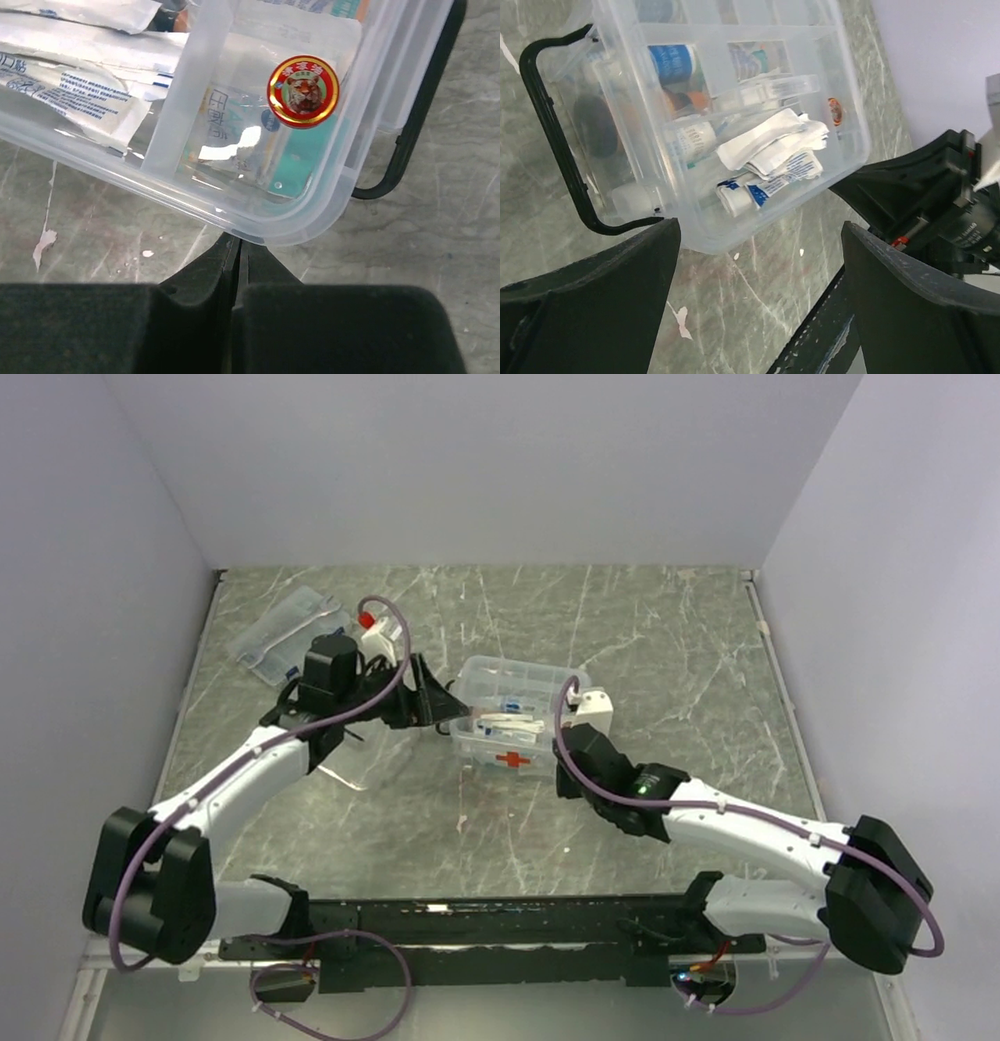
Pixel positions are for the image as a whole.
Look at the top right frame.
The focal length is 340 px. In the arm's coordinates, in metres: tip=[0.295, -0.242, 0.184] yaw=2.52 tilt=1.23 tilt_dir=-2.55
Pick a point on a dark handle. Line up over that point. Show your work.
Dark handle: pixel (560, 155)
Spot straight below the gripper: (697, 232)
Error right in the picture: about -0.060 m
Error up in the picture: about 0.038 m
Picture right, in the arm's axes = (cos(yaw), sin(yaw)) = (cos(2.52), sin(2.52)) = (-0.813, 0.582)
Picture up, in the arm's axes = (-sin(yaw), cos(yaw)) = (-0.582, -0.813)
Move = error right * picture right + error up * picture up = -0.060 * (-0.813, 0.582) + 0.038 * (-0.582, -0.813) = (0.027, -0.066) m
Target = tip + move = (0.295, -0.242) + (0.027, -0.066) = (0.322, -0.308) m
Length of the move = sqrt(0.027^2 + (-0.066)^2) = 0.071 m
Lined up before the move (within 0.02 m)? 0.071 >= 0.02, so no
